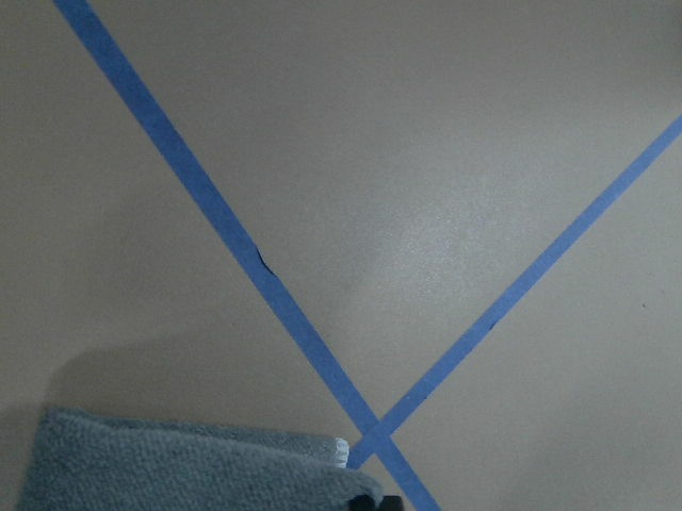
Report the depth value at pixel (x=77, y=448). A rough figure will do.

7 inches

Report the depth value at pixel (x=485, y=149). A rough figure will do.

10 inches

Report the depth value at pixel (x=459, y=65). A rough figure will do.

10 inches

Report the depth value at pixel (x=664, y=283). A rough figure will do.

13 inches

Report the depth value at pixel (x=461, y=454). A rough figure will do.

10 inches

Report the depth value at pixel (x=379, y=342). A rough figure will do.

9 inches

